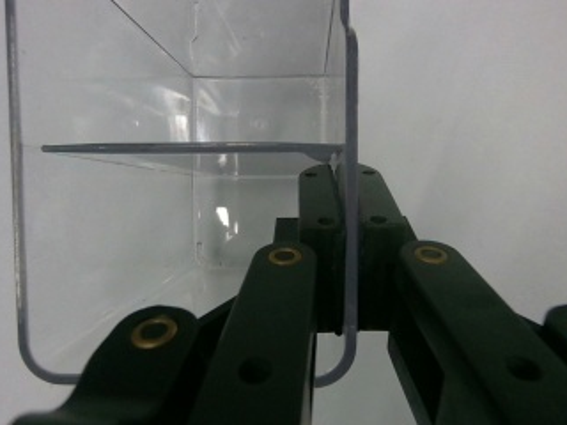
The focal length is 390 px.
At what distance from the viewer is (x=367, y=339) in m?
0.169

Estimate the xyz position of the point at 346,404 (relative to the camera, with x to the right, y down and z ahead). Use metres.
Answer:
(0.028, 0.086, 0.171)

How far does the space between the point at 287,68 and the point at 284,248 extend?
0.131 metres

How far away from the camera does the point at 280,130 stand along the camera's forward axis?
18.5cm

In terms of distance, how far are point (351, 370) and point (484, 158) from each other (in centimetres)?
11.0

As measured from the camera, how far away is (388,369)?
16.6 cm

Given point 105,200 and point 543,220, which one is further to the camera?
point 543,220

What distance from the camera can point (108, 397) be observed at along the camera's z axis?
5.1 cm

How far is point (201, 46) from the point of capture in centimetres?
19.4

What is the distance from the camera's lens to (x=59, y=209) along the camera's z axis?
10.5 cm

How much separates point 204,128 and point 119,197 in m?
0.071

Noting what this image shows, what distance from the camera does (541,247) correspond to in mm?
152

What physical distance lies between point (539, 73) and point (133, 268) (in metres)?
0.182

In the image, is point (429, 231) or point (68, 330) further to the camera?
point (429, 231)

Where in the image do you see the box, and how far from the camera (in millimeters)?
[181,177], 182 millimeters

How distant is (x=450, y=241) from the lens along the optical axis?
16.2cm

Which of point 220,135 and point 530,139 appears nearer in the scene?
point 530,139

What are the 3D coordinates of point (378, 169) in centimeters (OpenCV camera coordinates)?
(4.3, -1.9, 17.0)
